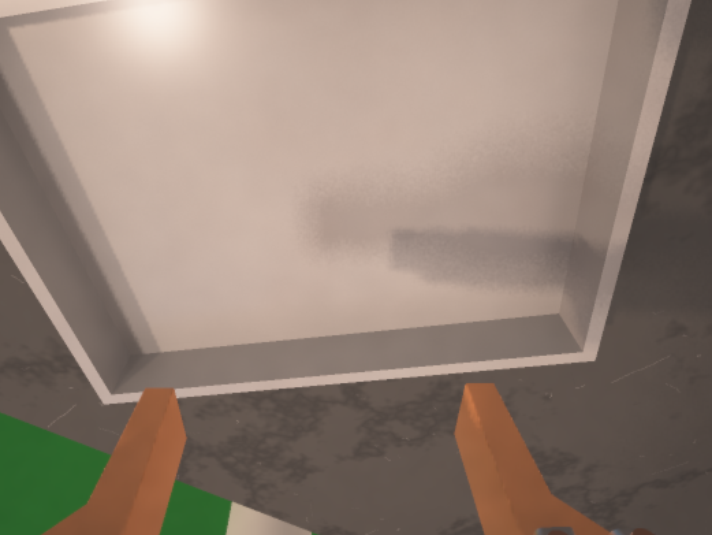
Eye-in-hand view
The distance of the tray at <315, 149> from the point at <673, 204> is about 15 cm.
Of the two, the tray at <315, 149> and the point at <555, 482>, the one nearest the camera is the tray at <315, 149>.
By my estimate, the point at <709, 19> is 16 cm from the camera.
Seen from the camera, the point at <6, 348> lies at a depth of 23 cm.
The distance separating the point at <641, 212> and the point at <152, 245> is roughly 21 cm.
